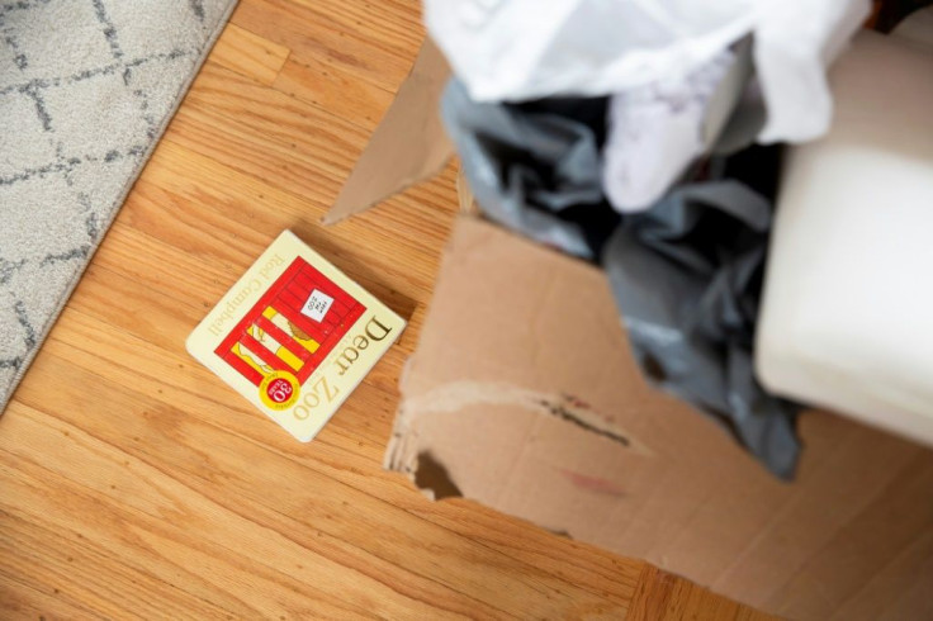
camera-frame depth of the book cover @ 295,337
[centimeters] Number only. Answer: 132.5
